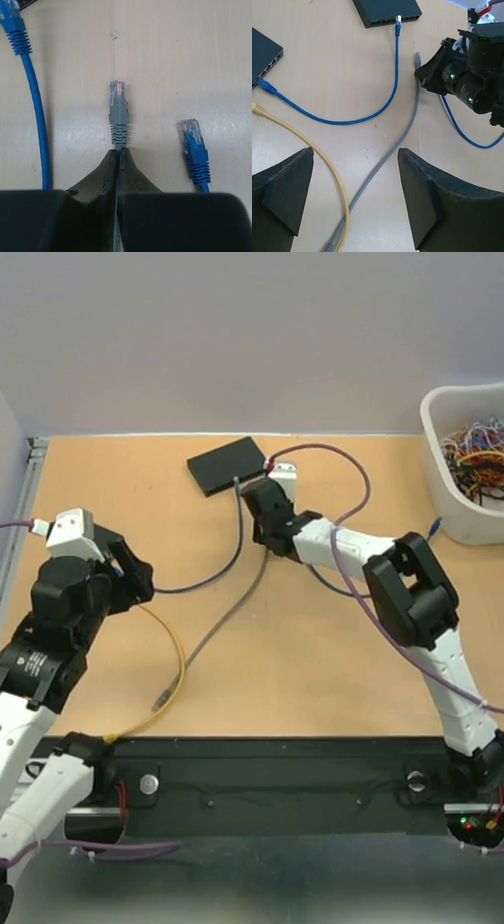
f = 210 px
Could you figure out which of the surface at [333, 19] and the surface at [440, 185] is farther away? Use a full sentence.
Of the surface at [333, 19] and the surface at [440, 185], the more distant from the viewpoint is the surface at [333, 19].

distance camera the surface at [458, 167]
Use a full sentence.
Measured from the camera, the surface at [458, 167] is 470 millimetres away.

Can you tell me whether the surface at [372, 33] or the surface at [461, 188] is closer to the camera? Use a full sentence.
Of the surface at [372, 33] and the surface at [461, 188], the lower depth value goes to the surface at [461, 188].

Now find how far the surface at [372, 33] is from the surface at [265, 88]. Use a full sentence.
The actual distance between the surface at [265, 88] and the surface at [372, 33] is close to 269 millimetres.

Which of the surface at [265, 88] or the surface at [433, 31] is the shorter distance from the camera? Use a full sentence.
When the surface at [265, 88] and the surface at [433, 31] are compared by distance to the camera, the closer is the surface at [265, 88].

